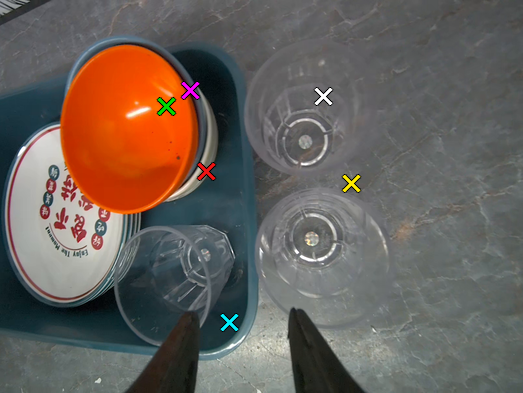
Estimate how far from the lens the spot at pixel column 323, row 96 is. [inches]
9.2
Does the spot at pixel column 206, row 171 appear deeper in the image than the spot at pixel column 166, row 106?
Yes
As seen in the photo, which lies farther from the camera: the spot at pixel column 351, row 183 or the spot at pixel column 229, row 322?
spot at pixel column 351, row 183
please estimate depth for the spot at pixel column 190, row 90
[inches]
6.4
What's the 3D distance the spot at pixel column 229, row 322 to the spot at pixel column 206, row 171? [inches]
5.0
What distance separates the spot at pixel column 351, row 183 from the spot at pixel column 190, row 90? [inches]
6.6
